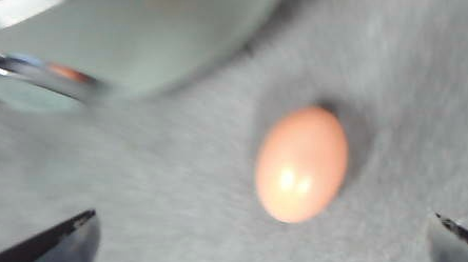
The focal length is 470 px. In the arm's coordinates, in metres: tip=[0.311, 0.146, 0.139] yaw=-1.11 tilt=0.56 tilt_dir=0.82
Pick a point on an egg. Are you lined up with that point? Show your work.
Egg: at (301, 163)
Where the gripper would land: (316, 215)
Gap right in the picture ≈ -0.005 m
Gap up in the picture ≈ 0.025 m
Picture right, in the arm's axes = (cos(yaw), sin(yaw)) = (cos(-1.11), sin(-1.11)) = (0.445, -0.896)
Picture up, in the arm's axes = (-sin(yaw), cos(yaw)) = (0.896, 0.445)
Move = gap right × picture right + gap up × picture up = -0.005 × (0.445, -0.896) + 0.025 × (0.896, 0.445) = (0.020, 0.016) m
Target = tip + move = (0.311, 0.146) + (0.020, 0.016) = (0.331, 0.162) m
Length of the move = √(0.020² + 0.016²) = 0.026 m
Lined up (within 0.02 m)? 0.026 ≥ 0.02, so no
